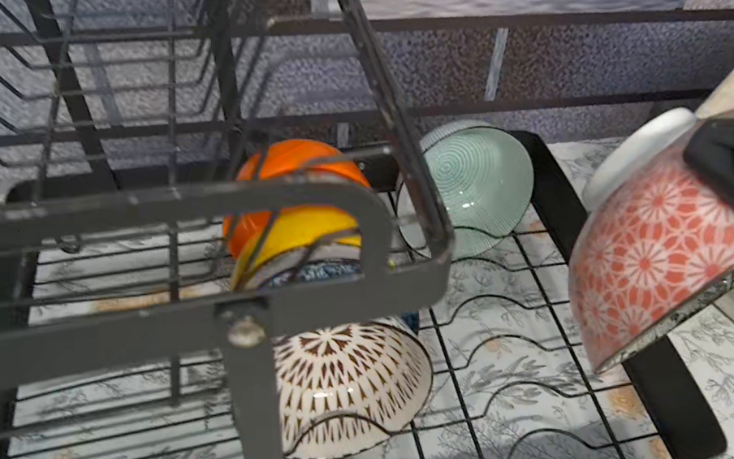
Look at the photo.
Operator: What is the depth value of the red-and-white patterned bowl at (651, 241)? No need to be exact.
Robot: The red-and-white patterned bowl at (651, 241) sits about 15 cm away.
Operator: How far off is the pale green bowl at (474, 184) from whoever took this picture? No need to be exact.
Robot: About 43 cm.
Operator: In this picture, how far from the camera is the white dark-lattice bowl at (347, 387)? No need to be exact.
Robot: 35 cm, roughly.
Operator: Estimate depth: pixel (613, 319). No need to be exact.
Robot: Pixel (613, 319) sits about 16 cm away.
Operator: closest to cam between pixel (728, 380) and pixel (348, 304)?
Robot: Pixel (348, 304), it seems.
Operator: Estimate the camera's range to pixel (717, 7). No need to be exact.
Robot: Pixel (717, 7) sits about 55 cm away.
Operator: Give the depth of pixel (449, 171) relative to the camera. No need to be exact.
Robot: It's roughly 42 cm from the lens.
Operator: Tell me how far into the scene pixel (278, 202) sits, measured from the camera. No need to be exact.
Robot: Approximately 11 cm.
